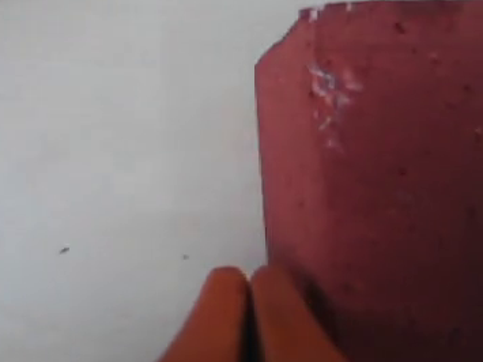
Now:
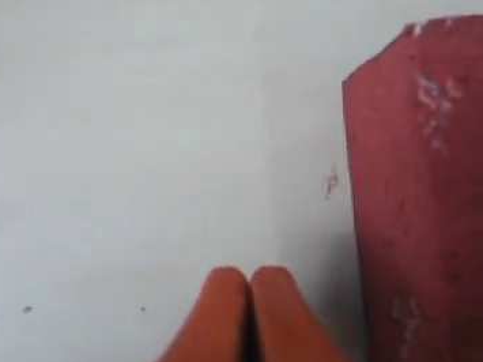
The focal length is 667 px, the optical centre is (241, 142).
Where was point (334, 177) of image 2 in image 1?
hidden
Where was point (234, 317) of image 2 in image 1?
on the gripper
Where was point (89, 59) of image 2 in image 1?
out of view
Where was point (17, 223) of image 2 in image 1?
[70, 163]
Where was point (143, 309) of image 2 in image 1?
[197, 259]
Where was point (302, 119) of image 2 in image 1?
hidden
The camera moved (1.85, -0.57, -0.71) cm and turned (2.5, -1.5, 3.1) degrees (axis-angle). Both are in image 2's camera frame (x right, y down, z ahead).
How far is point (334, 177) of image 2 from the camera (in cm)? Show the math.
In image 1: hidden, so can't triangulate
Depth by eye ~ 16.7 cm
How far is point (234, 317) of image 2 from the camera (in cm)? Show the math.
In image 1: it moves with the camera, so can't triangulate
Depth by eye ~ 9.5 cm
